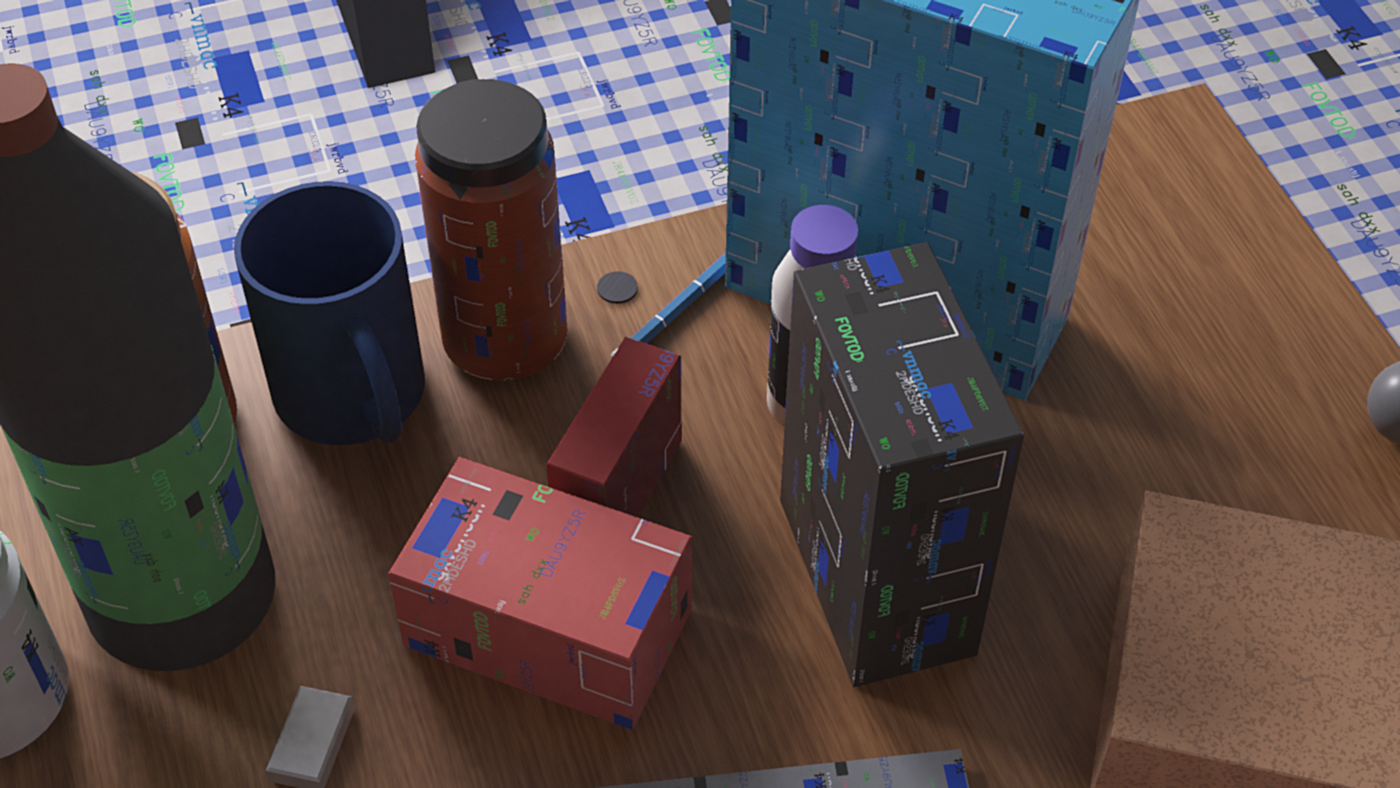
Distance, the block @ (310, 738) to the box @ (894, 461)?
a. 29.0 cm
b. 13.9 cm
a.
How far off is the block @ (310, 738) from whoever took this picture?
a. 123.1 cm
b. 87.7 cm
c. 172.8 cm
d. 62.5 cm
b.
Need depth of the box @ (894, 461) from the camera.
a. 374.8 cm
b. 78.1 cm
c. 222.2 cm
d. 131.7 cm
b.
Camera distance of the point at (629, 147)?
a. 128.6 cm
b. 237.8 cm
b.
In three-dimensional space, how far apart are the point at (1269, 663) and the point at (629, 147)?
a. 40.9 cm
b. 81.4 cm
c. 161.9 cm
c.
Which is closer to the camera if you compare the point at (409, 37) and the jar @ (492, 228)?
a. the point at (409, 37)
b. the jar @ (492, 228)
b.
